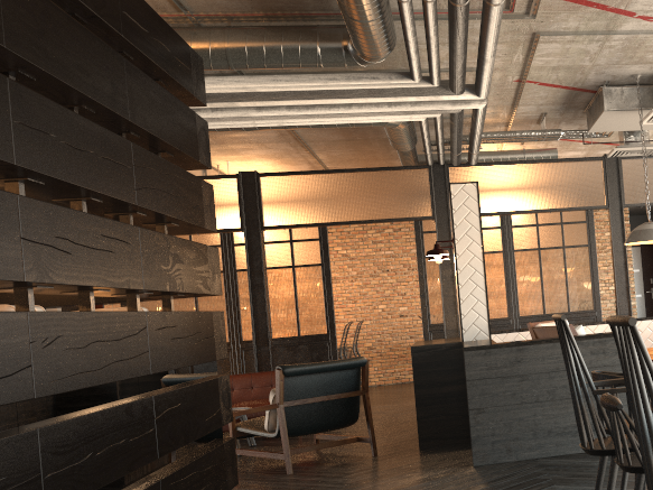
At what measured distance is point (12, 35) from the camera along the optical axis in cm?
378

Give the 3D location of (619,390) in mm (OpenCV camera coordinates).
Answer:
(1097, 571, 3551)

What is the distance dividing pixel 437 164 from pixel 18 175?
23.9ft

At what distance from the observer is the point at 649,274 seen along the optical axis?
1748cm

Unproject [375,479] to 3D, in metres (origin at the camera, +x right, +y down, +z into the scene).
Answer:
(0.31, 1.56, 6.51)

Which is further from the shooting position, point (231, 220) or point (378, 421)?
point (231, 220)

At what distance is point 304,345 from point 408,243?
4122 mm

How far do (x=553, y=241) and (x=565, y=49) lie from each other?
4.53 meters

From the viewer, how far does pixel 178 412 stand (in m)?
5.17

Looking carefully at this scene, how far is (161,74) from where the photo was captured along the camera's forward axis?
5645mm

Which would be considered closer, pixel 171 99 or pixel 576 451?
pixel 171 99

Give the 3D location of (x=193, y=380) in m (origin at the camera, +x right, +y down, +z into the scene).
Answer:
(-0.68, 0.75, 5.71)

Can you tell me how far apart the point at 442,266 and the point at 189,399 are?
5693 millimetres

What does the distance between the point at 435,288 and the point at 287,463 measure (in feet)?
15.9

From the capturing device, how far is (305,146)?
11.6 meters

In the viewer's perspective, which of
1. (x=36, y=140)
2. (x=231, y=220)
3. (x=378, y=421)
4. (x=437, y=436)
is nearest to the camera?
(x=36, y=140)

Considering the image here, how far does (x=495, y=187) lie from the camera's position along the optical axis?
10.7m

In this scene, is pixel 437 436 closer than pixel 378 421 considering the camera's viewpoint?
Yes

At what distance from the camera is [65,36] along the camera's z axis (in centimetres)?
425

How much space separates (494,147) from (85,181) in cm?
828

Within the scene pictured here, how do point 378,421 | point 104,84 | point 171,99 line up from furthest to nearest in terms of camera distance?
point 378,421 → point 171,99 → point 104,84

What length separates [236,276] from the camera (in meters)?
12.0

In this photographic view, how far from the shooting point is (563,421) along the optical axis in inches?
251
